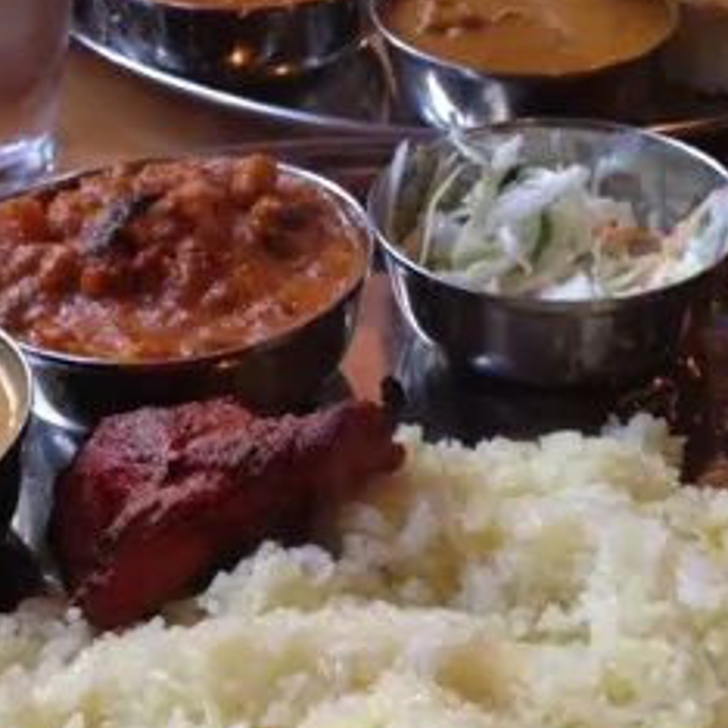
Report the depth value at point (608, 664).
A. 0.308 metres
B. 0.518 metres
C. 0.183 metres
B. 0.518 metres
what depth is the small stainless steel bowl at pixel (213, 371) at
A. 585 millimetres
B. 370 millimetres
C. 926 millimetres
A. 585 millimetres
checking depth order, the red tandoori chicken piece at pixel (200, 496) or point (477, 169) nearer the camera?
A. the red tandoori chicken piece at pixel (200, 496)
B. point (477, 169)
A. the red tandoori chicken piece at pixel (200, 496)
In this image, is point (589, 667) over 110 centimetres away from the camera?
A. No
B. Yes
A. No
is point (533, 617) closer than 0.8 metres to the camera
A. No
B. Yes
B. Yes
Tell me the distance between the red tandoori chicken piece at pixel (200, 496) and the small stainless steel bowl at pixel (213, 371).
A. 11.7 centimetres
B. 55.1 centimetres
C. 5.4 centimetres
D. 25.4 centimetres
C. 5.4 centimetres
